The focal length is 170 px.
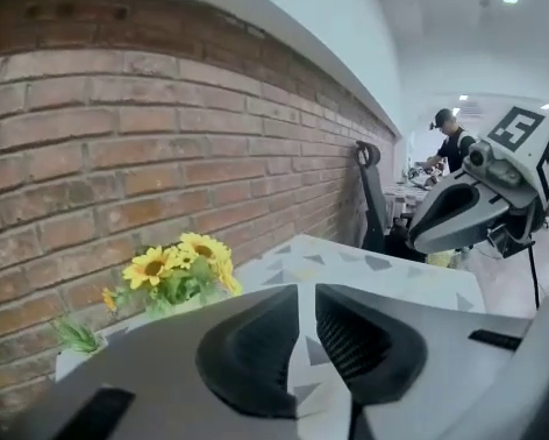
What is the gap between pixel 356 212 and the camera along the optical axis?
3.845 ft

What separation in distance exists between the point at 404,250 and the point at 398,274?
1.865ft

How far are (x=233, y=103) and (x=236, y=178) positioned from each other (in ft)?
0.645

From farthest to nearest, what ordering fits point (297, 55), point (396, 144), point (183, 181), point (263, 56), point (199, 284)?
point (396, 144) → point (297, 55) → point (263, 56) → point (183, 181) → point (199, 284)

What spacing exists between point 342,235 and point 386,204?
0.660 m

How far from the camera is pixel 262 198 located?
1.727ft

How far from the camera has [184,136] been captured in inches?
13.25

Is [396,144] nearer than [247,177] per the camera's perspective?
No

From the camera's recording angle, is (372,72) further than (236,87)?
Yes

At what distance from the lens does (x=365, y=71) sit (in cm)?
64.9

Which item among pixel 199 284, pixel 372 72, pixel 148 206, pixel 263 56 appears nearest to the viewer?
pixel 199 284

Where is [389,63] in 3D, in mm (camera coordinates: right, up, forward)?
(1048, 1507, 1057)

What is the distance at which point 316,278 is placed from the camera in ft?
1.403

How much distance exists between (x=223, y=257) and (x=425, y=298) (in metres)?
0.428

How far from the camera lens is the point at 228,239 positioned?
471 mm

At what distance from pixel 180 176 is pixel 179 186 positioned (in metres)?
0.022

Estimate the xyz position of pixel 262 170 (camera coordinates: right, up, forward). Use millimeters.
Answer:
(-38, 145, 506)

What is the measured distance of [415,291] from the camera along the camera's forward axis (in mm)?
307

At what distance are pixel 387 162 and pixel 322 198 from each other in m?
1.759

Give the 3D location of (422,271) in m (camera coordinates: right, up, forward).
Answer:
(0.382, -0.150, 0.357)

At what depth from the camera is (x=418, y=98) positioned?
163.4cm

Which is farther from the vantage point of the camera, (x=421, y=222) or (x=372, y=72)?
(x=372, y=72)

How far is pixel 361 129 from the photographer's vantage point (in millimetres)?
1028
